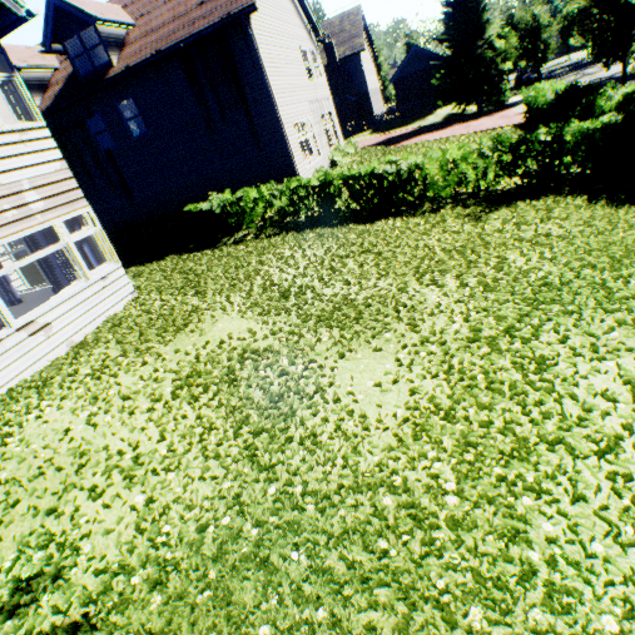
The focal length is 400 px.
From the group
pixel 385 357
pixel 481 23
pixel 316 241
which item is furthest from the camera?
pixel 481 23

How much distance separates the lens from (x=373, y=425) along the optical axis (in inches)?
192

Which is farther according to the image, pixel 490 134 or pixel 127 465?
pixel 490 134

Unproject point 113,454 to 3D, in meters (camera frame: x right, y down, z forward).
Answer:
(-2.67, 1.76, 5.25)

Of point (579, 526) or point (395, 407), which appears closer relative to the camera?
point (579, 526)

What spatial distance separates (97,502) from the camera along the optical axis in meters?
4.64

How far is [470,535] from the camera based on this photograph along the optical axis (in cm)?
355

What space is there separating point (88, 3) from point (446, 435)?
22.0 metres

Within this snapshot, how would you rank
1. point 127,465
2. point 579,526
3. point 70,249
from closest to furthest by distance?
point 579,526 → point 127,465 → point 70,249

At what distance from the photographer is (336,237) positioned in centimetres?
1127

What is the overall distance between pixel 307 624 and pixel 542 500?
225 cm

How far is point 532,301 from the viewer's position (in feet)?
21.3

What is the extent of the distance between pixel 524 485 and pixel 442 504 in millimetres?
753

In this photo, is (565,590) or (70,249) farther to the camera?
(70,249)

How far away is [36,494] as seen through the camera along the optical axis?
5.00 metres

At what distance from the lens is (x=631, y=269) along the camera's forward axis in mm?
6842

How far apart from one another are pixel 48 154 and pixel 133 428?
6.92m

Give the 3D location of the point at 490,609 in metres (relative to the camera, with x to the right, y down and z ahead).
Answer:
(1.24, 2.09, 3.08)

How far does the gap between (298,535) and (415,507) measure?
110cm

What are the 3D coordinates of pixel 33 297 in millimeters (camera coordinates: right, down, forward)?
(-8791, -648, 12037)

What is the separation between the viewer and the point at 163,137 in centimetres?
1718

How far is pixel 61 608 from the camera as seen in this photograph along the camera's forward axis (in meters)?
3.66

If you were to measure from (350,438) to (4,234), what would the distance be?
25.2 feet
